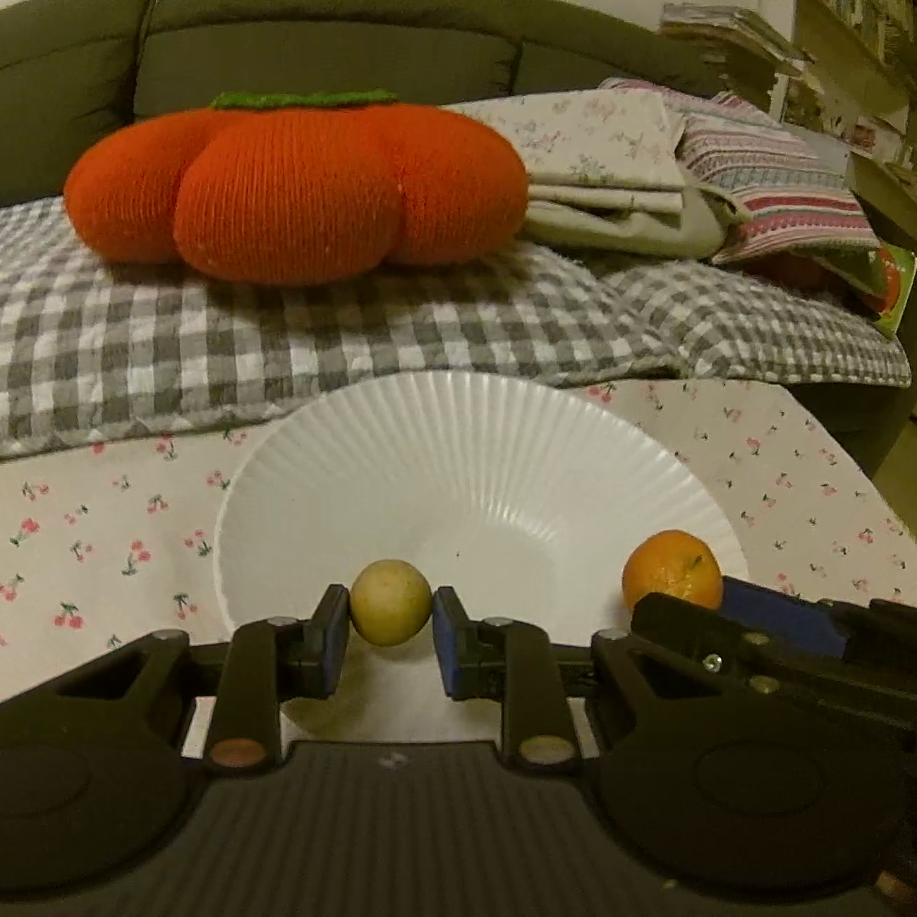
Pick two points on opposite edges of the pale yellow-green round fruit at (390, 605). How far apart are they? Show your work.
Physical size ≈ 2.5 cm
Edge pixels: (390, 559), (390, 646)
Apparent size = 646 - 559 = 87 px
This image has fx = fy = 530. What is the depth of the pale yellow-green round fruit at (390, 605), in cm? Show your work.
Distance = focal length × physical size / apparent size = 530 × 2.5 / 87 = 15.2 cm
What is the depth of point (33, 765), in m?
0.048
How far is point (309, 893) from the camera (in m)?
0.038
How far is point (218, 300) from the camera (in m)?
0.290
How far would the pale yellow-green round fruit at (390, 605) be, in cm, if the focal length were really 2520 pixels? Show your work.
Distance = focal length × physical size / apparent size = 2520 × 2.5 / 87 = 72.4 cm
